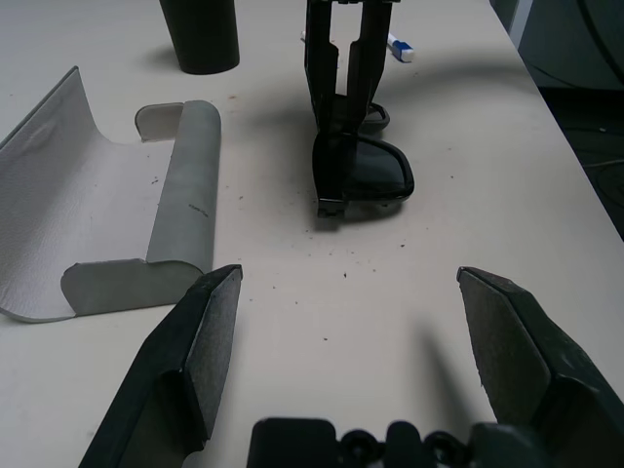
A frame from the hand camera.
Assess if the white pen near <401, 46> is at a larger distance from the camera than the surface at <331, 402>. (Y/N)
Y
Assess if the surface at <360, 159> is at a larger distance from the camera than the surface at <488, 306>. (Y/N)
Y
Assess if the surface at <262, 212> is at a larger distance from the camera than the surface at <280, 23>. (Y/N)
N
